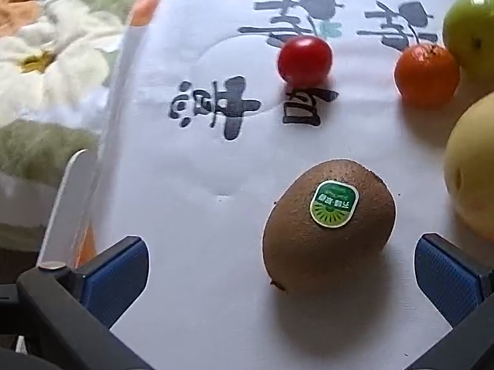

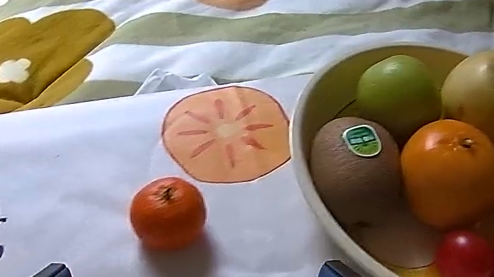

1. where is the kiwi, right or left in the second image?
Right.
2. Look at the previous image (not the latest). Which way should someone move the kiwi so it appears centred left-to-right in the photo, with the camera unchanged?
Left.
